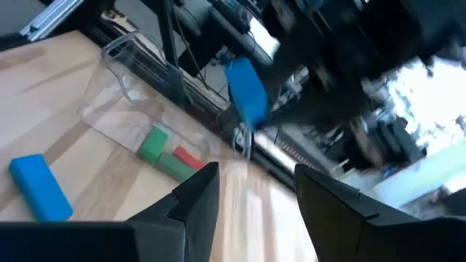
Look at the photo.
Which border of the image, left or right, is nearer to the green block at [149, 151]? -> Left
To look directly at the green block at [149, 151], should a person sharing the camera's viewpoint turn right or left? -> Left
